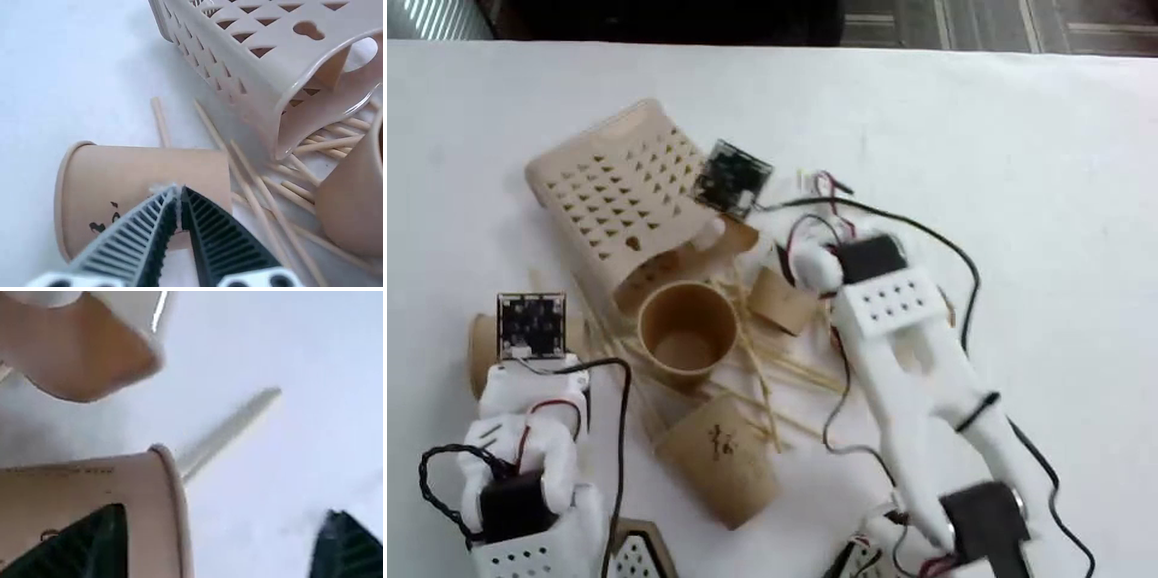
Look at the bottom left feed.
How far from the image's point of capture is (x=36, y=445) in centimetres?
22.8

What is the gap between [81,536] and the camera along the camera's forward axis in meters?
0.120

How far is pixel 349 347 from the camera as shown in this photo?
1.019 ft

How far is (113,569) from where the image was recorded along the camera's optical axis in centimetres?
12.3

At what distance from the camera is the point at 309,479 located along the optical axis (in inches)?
11.51

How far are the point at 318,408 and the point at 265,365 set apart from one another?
0.036 meters

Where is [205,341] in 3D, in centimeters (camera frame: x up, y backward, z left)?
(4.1, -26.9, -0.6)

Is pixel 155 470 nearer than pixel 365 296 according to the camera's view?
Yes

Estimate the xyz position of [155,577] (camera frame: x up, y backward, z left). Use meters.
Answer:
(-0.036, -0.152, 0.009)

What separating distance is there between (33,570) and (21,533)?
51 mm

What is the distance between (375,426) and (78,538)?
0.754 ft

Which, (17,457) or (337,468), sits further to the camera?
(337,468)

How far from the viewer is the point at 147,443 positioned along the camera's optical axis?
0.825 ft

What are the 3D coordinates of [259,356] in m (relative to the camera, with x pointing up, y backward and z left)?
(0.036, -0.283, -0.031)

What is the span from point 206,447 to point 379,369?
113 mm

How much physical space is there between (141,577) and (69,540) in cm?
3.9

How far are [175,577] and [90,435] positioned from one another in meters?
0.100

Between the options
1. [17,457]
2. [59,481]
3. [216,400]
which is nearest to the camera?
[59,481]

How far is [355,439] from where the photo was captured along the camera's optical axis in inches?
12.14

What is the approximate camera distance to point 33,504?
0.160 m

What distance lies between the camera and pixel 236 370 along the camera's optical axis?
0.905ft

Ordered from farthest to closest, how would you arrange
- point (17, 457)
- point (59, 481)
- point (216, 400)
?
point (216, 400) → point (17, 457) → point (59, 481)

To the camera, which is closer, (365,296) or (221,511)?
(221,511)
